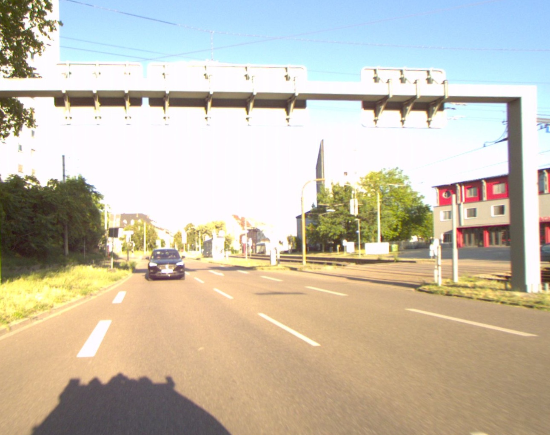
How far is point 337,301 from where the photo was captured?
11.7 m

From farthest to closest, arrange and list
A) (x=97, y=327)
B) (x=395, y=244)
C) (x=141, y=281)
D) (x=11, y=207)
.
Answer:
(x=395, y=244) → (x=11, y=207) → (x=141, y=281) → (x=97, y=327)

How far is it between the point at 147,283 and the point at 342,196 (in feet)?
235

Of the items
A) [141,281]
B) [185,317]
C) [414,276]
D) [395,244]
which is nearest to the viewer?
[185,317]

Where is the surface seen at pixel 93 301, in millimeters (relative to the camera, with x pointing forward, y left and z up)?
(11772, 6102, -2774)

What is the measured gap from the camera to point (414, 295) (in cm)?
1409

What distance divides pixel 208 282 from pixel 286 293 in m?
5.38

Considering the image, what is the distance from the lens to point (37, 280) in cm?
1491

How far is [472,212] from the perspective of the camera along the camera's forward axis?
8021 cm

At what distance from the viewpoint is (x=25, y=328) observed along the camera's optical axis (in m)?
7.04

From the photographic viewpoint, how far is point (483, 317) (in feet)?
32.0

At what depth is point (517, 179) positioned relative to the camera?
13.2 m

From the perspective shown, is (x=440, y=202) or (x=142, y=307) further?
(x=440, y=202)

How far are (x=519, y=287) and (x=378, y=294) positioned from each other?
3609mm

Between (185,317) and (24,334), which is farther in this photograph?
(185,317)

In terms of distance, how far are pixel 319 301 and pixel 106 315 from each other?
234 inches

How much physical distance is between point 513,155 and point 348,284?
7.26 metres

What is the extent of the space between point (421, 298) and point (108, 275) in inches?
527

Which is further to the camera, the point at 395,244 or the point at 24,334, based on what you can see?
the point at 395,244

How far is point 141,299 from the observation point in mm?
12154

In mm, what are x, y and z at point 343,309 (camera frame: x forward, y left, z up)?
(10233, -1546, -2317)

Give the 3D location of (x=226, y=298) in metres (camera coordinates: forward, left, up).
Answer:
(11.99, 1.63, -2.55)

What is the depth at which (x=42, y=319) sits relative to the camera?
800 cm
